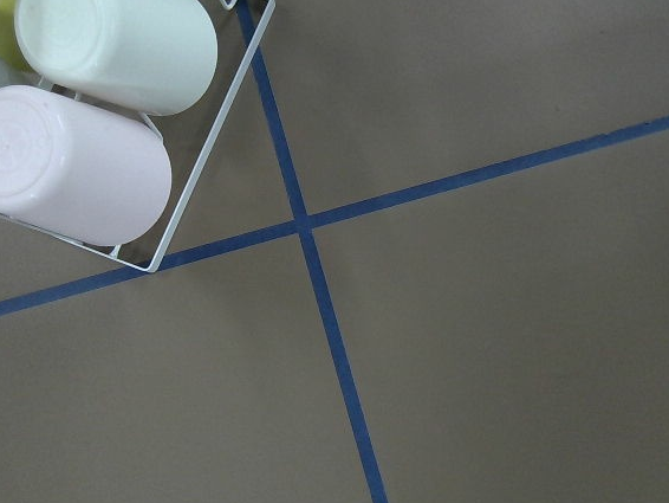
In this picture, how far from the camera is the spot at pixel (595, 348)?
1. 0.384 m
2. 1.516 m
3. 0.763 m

1

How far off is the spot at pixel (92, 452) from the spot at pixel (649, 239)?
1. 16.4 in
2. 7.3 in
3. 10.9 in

1

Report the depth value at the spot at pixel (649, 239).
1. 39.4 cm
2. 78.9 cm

1

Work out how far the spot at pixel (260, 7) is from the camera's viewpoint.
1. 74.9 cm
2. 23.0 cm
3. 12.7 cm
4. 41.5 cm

4

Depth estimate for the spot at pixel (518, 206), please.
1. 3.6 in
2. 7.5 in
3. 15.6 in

3

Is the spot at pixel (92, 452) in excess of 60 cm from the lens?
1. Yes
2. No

2

